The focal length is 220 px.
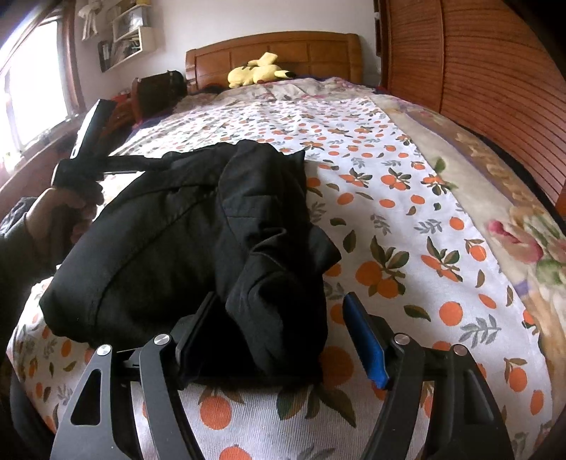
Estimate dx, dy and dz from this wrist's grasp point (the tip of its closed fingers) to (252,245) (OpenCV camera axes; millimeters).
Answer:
(-19, -34, 1)

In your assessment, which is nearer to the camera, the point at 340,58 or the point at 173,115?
the point at 173,115

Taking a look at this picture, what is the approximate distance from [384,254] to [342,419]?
5.91 inches

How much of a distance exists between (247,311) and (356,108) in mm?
786

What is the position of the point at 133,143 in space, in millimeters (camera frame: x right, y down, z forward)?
(-584, -379, 637)

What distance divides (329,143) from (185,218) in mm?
366

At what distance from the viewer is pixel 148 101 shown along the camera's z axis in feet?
3.339

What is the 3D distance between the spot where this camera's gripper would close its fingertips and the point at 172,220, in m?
0.102

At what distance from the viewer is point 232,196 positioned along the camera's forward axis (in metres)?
0.155

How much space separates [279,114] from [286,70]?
3.701 feet

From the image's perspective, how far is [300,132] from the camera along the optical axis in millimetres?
485

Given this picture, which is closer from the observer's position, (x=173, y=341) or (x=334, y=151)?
(x=173, y=341)

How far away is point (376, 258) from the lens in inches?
7.45

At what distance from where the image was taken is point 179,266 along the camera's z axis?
135mm

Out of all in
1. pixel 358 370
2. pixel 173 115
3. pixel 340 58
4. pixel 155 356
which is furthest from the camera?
pixel 340 58

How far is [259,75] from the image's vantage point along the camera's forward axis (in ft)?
4.095

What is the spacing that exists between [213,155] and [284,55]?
177.3 centimetres

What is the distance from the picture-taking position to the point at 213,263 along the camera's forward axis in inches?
5.46

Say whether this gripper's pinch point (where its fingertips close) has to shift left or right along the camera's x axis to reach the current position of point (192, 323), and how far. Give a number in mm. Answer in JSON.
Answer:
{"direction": "left", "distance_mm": 39}

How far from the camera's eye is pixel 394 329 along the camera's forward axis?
0.444 ft

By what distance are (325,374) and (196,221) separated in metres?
0.133

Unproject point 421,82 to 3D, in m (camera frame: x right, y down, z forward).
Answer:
(0.694, -0.793, 0.700)

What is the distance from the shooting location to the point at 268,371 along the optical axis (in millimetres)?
92

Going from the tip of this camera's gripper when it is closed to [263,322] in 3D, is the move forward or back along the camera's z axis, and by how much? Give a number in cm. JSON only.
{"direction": "back", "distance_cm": 3.6}

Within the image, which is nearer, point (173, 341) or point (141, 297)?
point (173, 341)

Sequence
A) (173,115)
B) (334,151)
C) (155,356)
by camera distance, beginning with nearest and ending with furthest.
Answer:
(155,356)
(334,151)
(173,115)

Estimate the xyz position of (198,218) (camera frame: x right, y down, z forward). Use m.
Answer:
(-0.062, -0.017, 0.152)
